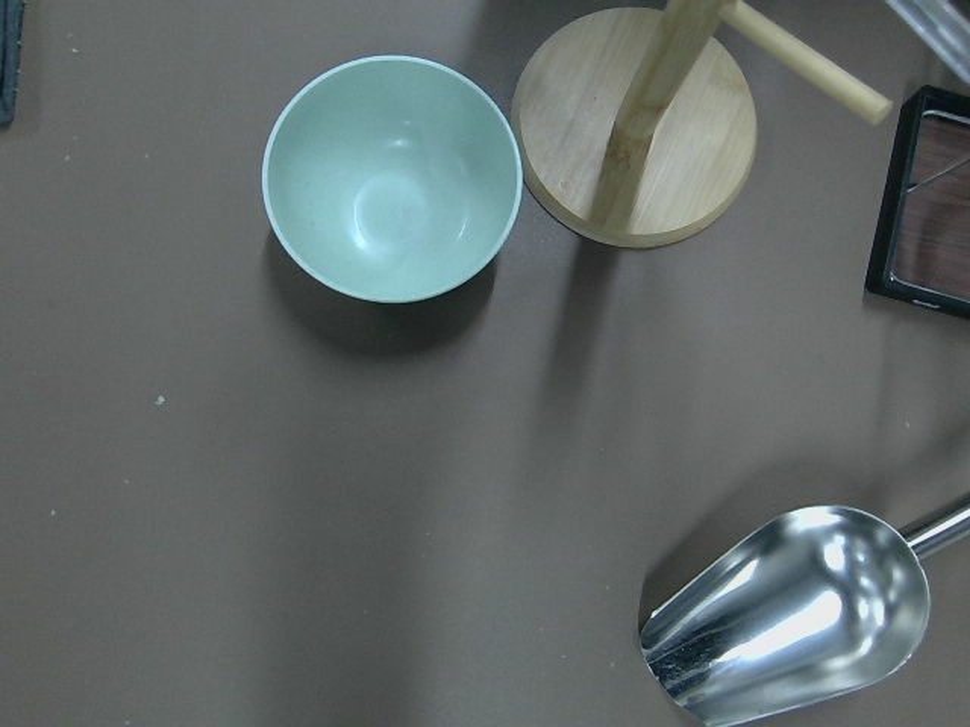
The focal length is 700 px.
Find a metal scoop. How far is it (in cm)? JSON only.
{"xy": [788, 614], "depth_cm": 38.3}
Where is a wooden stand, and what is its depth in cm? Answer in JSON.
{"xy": [637, 127], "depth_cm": 40.1}
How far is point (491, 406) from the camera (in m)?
0.406
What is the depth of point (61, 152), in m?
0.415
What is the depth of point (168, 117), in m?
0.420
